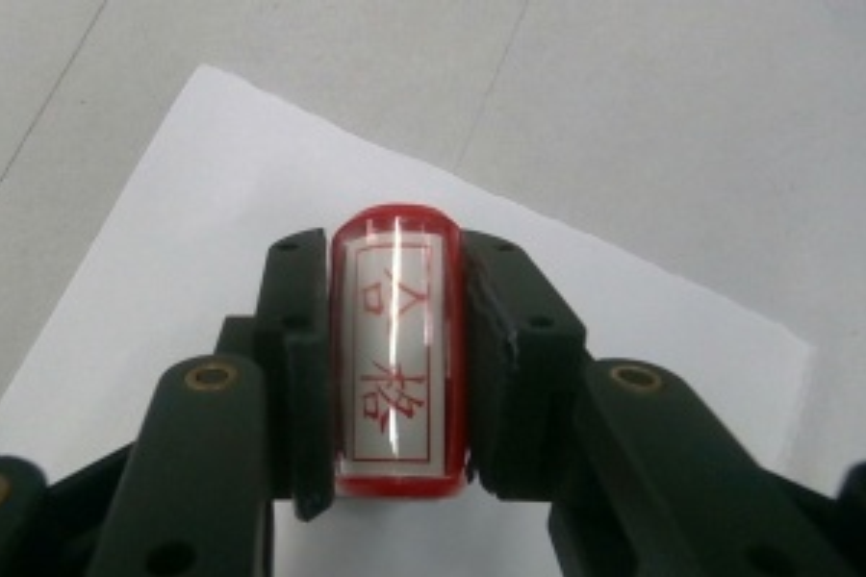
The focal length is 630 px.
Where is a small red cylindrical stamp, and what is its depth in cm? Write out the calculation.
Pixel: (394, 252)
Endpoints: (396, 206), (401, 494)
Span in pixels = √((401 − 396)² + (494 − 206)²) = 288 px
Actual span ≈ 4.8 cm
Depth = focal length × actual span / span in pixels = 630 × 4.8 / 288 = 10.5 cm
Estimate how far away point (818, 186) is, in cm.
14.4
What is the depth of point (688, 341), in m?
0.14
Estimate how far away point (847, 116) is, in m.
0.15
